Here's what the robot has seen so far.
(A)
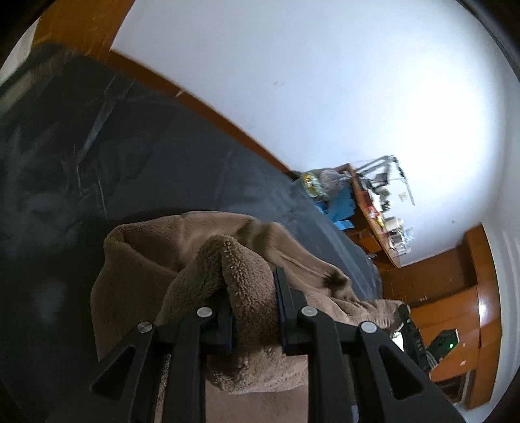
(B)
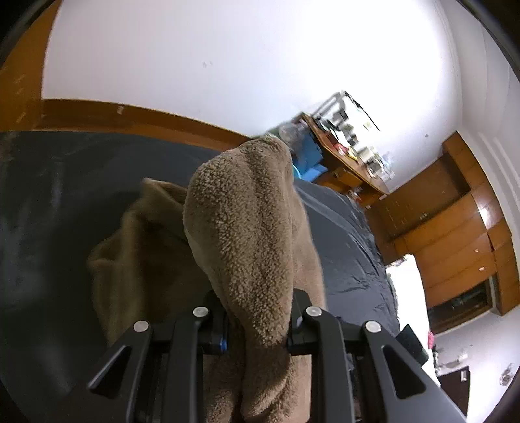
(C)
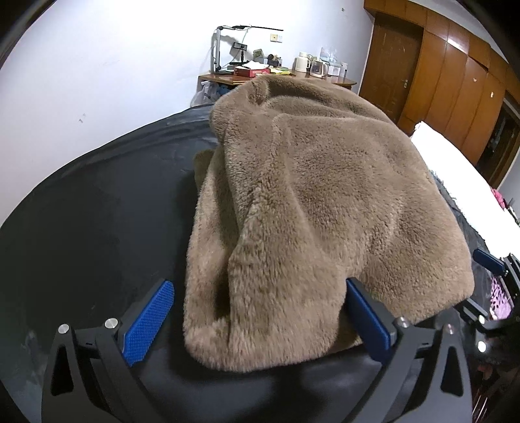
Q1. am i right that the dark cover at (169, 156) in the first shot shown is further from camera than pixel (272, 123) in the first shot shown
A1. No.

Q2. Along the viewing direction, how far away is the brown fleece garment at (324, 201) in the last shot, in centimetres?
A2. The brown fleece garment at (324, 201) in the last shot has a depth from the camera of 10.4 cm.

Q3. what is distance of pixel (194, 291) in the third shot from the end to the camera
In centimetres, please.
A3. The picture puts pixel (194, 291) in the third shot from the end at a depth of 9.3 cm.

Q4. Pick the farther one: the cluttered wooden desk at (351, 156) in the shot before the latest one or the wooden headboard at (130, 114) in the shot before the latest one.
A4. Checking the cluttered wooden desk at (351, 156) in the shot before the latest one against the wooden headboard at (130, 114) in the shot before the latest one, the farther from the camera turns out to be the cluttered wooden desk.

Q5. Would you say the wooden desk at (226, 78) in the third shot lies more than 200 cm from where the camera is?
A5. No.

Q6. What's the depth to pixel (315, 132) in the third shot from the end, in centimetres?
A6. Measured from the camera, pixel (315, 132) in the third shot from the end is 143.1 cm away.

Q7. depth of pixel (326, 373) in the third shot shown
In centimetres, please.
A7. Judging by eye, pixel (326, 373) in the third shot shown is 10.3 cm from the camera.

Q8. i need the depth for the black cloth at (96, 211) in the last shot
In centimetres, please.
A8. The black cloth at (96, 211) in the last shot lies at roughly 18.1 cm from the camera.

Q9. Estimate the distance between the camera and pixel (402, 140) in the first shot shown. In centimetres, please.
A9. Pixel (402, 140) in the first shot shown has a depth from the camera of 128.0 cm.

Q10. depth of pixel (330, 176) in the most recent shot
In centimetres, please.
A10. From where the picture was taken, pixel (330, 176) in the most recent shot is about 11.1 cm away.

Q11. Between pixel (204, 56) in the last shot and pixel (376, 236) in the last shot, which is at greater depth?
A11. Comparing how far pixel (204, 56) in the last shot and pixel (376, 236) in the last shot are from the camera, the farther is pixel (204, 56) in the last shot.

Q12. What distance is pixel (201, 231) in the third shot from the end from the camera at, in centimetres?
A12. Along the camera's viewing axis, pixel (201, 231) in the third shot from the end is 18.8 cm out.

